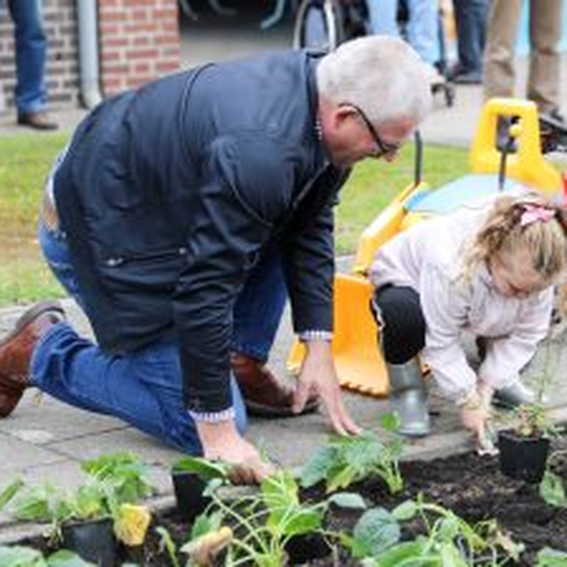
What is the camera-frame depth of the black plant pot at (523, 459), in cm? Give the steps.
Edges: (497, 447), (551, 447)
Real size parallel to the image plane ≈ 13.4 cm
Size in pixels = 551 - 497 = 54 px
Focal length ≈ 2100 px
Depth = focal length · real size / size in pixels = 2100 · 13.4 / 54 = 521.1 cm
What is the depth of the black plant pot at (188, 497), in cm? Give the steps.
Edges: (186, 469), (192, 520)
Real size parallel to the image plane ≈ 11.9 cm
Size in pixels = √((192 - 186)² + (520 - 469)²) = 51 px
Depth = focal length · real size / size in pixels = 2100 · 11.9 / 51 = 490.0 cm
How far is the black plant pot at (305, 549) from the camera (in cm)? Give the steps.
Edges: (286, 553), (327, 541)
Real size parallel to the image plane ≈ 9.2 cm
Size in pixels = √((327 - 286)² + (553 - 541)²) = 43 px
Depth = focal length · real size / size in pixels = 2100 · 9.2 / 43 = 449.3 cm
